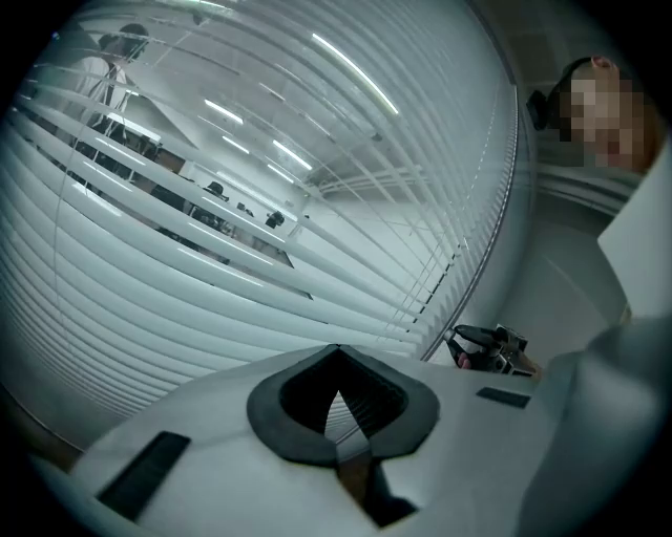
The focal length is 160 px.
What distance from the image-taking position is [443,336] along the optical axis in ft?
0.94

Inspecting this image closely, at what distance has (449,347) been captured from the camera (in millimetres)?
278

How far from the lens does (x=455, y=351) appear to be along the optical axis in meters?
0.26
